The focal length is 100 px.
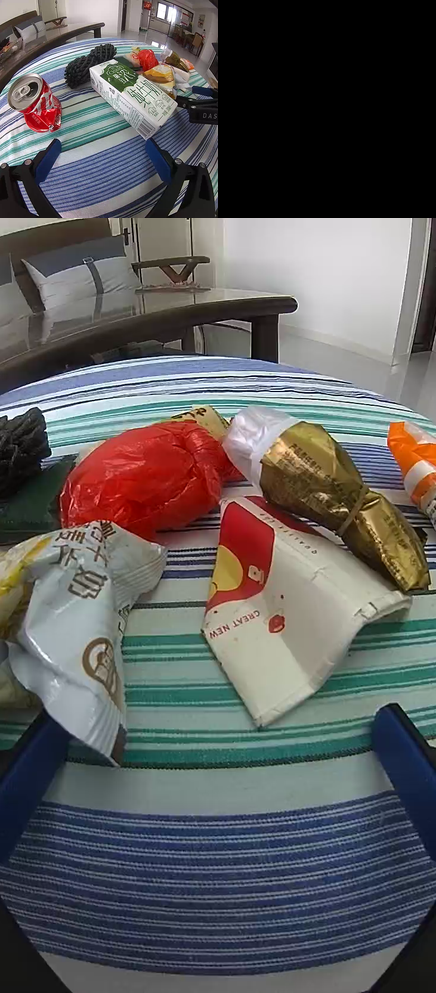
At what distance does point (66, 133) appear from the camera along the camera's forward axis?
0.117 metres

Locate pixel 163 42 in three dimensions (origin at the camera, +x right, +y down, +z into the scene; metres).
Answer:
(1.695, -2.034, 2.348)

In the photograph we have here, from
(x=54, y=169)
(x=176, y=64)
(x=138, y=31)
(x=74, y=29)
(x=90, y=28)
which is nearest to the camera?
(x=54, y=169)

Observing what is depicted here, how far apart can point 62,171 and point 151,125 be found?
0.106 m

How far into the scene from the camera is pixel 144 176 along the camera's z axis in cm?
9.0

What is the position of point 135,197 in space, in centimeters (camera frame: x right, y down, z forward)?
(2.9, 9.1, 7.5)

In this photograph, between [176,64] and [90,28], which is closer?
[176,64]

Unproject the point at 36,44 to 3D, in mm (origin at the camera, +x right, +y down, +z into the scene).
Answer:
(-321, -301, 308)

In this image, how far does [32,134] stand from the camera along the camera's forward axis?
4.33 inches

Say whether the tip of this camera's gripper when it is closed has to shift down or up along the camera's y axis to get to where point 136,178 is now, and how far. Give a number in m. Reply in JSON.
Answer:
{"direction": "down", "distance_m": 0.035}

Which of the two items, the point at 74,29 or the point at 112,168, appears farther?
the point at 74,29

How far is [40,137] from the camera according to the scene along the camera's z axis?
11.0cm

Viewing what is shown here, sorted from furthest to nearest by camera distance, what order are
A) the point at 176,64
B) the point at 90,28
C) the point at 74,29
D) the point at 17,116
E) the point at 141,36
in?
the point at 141,36 → the point at 90,28 → the point at 74,29 → the point at 176,64 → the point at 17,116

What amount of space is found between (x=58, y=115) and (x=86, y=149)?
0.052 m

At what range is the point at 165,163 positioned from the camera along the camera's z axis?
6.5 centimetres

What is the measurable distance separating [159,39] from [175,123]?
12.279 ft

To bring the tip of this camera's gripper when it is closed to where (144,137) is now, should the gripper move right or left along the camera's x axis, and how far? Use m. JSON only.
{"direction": "right", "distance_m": 0.049}

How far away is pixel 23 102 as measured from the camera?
87mm

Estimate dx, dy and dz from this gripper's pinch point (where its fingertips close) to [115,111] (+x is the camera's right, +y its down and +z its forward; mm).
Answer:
(16, -36, 12)

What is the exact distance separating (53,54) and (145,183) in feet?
1.228

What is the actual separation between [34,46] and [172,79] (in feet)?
1.575

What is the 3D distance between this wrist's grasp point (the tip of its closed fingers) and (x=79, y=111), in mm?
51

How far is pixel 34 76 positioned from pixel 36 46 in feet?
1.092

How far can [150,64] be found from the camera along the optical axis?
17.4cm

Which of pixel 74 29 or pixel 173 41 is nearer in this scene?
pixel 74 29

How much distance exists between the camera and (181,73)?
18.4cm

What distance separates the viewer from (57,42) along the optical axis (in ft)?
1.114
